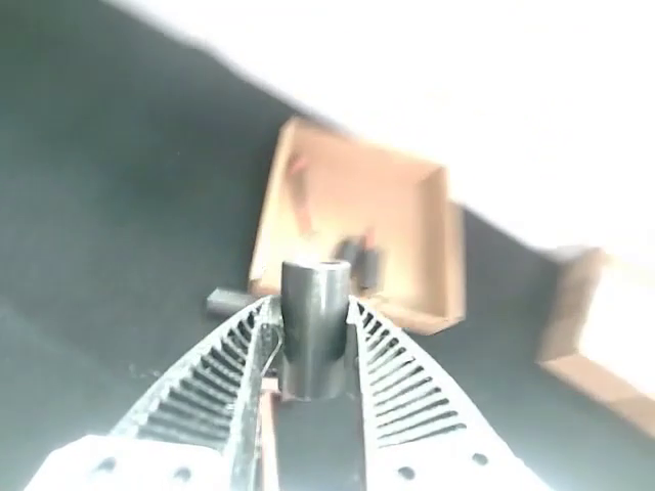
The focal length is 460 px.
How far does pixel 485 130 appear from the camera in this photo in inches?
15.56

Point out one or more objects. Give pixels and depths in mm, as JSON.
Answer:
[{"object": "cardboard box", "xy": [402, 213], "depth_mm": 453}]

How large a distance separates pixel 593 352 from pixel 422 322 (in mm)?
138

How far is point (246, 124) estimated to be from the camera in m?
0.476

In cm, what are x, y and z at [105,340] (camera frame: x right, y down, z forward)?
(-16.1, 7.6, 34.9)

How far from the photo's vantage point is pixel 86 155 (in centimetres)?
41.7

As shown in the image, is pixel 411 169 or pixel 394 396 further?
pixel 411 169

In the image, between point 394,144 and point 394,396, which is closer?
point 394,396

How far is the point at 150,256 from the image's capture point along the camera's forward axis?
390 mm

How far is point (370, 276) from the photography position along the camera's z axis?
40.2cm

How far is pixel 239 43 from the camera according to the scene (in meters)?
0.460

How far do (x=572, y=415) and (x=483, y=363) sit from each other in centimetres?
8.4

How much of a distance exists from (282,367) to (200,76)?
43.4 centimetres

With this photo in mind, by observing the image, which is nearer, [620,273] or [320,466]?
[320,466]

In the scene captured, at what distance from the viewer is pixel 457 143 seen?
1.375 ft

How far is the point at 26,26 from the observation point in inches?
18.52

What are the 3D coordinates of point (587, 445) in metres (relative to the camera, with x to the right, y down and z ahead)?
(0.220, 0.171, 0.384)

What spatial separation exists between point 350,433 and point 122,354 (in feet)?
0.591
